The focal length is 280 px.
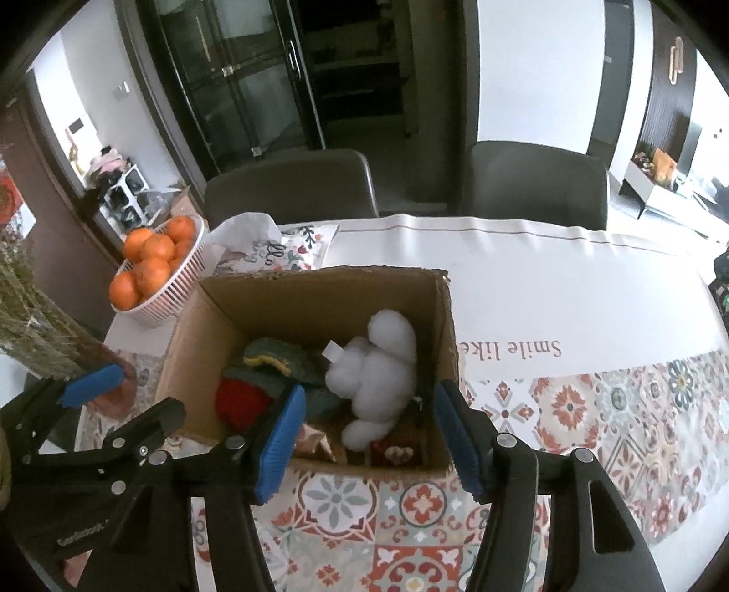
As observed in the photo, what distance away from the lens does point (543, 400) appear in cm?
27.9

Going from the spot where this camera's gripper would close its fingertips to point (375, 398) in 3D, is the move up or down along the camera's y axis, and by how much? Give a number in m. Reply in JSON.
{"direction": "down", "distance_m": 0.041}

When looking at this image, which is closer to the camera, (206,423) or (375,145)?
(206,423)

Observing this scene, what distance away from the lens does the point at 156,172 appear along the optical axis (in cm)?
116.2

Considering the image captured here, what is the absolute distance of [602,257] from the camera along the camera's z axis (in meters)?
0.379

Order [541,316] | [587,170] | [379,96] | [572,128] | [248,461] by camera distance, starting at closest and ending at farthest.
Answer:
1. [248,461]
2. [541,316]
3. [587,170]
4. [572,128]
5. [379,96]

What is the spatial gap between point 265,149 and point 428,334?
1464mm

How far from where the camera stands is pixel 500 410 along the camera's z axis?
283 mm

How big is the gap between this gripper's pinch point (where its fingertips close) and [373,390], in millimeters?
127

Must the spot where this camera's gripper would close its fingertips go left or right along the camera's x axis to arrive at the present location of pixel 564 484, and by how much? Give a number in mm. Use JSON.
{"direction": "right", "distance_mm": 58}

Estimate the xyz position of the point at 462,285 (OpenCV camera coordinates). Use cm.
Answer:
(13.4, -4.0, 38.4)

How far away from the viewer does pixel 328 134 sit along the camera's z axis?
1294 mm

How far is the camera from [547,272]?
14.83 inches

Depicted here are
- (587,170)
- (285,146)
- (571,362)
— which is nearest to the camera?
(571,362)

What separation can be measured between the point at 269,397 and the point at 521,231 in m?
0.462

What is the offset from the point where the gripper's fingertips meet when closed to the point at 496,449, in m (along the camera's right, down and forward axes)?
(0.038, 0.005, -0.057)

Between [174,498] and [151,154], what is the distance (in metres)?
1.838

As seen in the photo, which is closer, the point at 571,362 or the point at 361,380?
the point at 361,380

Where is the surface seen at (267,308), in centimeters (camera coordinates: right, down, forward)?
(-10.2, -0.5, 27.1)

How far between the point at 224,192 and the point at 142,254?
0.706 feet

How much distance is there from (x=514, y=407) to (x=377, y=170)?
6.119 feet

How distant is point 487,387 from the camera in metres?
0.301

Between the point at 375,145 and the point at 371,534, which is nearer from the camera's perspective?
the point at 371,534

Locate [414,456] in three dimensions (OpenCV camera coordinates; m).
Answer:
(0.045, 0.139, 0.245)

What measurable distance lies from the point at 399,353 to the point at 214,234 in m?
0.315

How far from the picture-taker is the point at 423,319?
25.4 cm

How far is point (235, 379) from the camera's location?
262 mm
